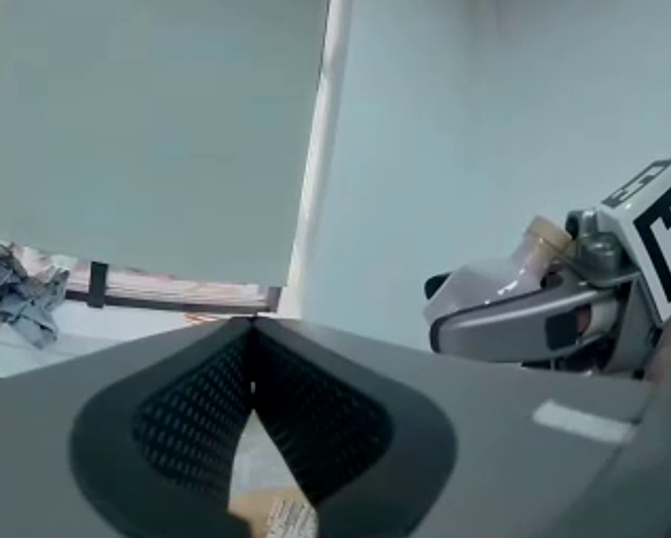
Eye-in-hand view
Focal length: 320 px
1. Distance of the point at (193, 125) from camera < 20 inches? Answer yes or no.
no
2. The point at (245, 5) or the point at (58, 98), which one's closer?
the point at (58, 98)
3. Which object lies further away from the lens, the point at (298, 100) or the point at (366, 313)?
the point at (366, 313)
4. More than 80 inches between the camera and the point at (201, 79)? Answer yes or no.
no
5. Looking at this photo, what's the depth of the point at (439, 95)?
66.8 inches
